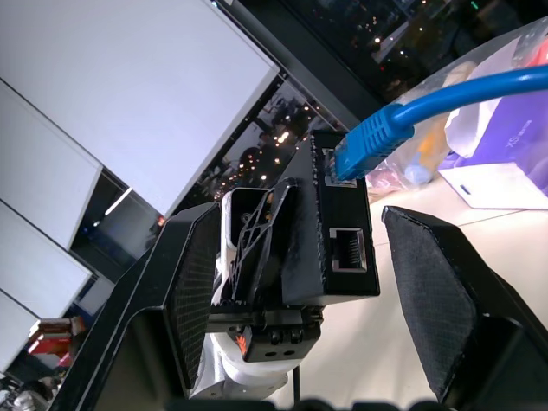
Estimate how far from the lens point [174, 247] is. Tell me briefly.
Around 7 centimeters.
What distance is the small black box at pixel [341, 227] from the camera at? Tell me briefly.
The small black box at pixel [341, 227] sits about 10 centimeters away.
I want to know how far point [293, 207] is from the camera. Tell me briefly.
Approximately 12 centimeters.
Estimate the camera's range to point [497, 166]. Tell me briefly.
Roughly 28 centimeters from the viewpoint.
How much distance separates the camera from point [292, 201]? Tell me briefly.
Around 12 centimeters.
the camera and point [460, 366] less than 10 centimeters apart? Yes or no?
yes
